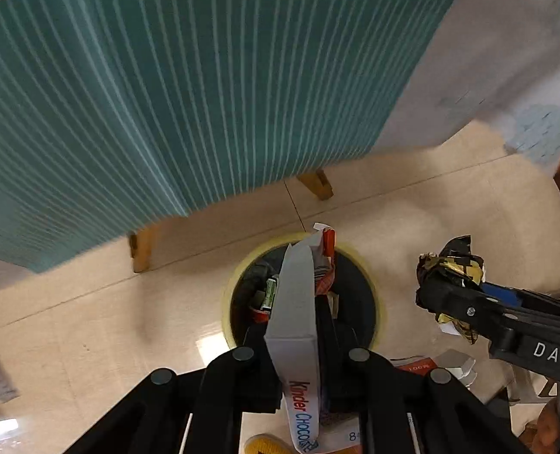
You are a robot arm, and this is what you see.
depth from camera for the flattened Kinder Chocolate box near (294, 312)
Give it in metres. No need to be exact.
0.08

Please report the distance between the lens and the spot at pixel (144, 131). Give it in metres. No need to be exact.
0.07

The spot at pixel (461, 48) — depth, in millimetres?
75

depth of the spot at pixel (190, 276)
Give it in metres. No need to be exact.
0.59

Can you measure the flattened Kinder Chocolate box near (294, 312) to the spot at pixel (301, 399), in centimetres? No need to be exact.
3

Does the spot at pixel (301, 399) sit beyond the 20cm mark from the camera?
no

